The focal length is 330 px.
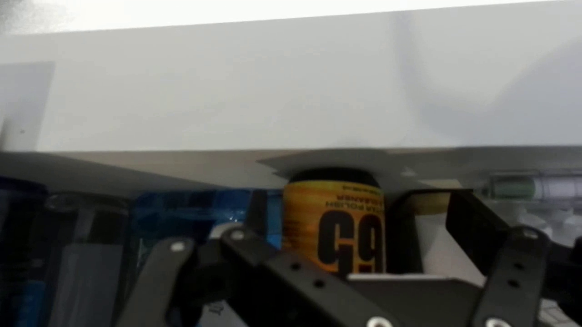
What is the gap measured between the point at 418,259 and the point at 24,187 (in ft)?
0.76

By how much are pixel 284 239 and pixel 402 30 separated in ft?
0.32

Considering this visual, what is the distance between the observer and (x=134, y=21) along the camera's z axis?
1.767 feet

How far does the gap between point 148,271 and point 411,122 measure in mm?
97

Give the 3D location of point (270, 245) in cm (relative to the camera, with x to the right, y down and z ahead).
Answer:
(-0.7, 2.6, 10.7)

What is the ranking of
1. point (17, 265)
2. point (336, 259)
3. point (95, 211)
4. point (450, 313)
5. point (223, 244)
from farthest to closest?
point (95, 211)
point (17, 265)
point (336, 259)
point (223, 244)
point (450, 313)

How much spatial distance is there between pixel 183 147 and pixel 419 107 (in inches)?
3.47

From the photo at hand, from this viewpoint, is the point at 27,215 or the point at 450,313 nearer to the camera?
the point at 450,313

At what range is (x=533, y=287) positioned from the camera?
0.08 metres

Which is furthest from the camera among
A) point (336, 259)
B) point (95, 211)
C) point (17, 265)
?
point (95, 211)

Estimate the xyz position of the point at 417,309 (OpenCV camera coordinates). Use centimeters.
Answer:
(3.1, 3.7, 8.4)

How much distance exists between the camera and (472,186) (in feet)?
0.57

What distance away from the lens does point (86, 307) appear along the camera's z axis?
224mm

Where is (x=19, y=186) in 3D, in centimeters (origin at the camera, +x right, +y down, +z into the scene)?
(-15.9, 1.3, 19.4)

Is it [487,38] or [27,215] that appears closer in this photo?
[487,38]

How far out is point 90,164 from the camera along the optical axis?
0.492ft

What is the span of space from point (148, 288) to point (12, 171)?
0.444ft

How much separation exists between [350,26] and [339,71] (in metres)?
0.02

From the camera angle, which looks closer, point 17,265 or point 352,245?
point 352,245

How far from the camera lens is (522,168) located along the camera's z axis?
134 millimetres

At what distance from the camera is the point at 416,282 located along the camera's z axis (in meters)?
0.09

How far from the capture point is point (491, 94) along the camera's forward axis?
0.12m

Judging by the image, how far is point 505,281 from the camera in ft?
0.28
